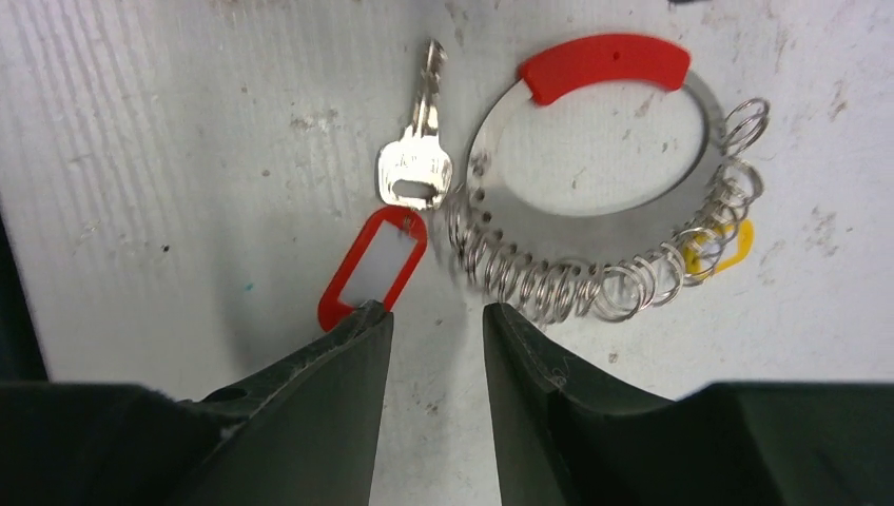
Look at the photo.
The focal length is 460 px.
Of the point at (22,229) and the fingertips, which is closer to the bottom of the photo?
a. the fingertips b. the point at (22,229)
a.
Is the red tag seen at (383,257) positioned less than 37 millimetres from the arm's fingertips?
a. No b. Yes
b.
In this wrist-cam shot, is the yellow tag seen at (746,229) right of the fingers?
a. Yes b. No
a.
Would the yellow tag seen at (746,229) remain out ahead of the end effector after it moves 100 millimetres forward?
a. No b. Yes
a.
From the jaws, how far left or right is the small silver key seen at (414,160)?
Left 6 millimetres.
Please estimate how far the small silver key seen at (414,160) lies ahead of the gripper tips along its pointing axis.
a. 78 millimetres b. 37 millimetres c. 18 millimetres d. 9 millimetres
b.
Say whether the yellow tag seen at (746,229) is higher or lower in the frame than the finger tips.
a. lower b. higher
b.
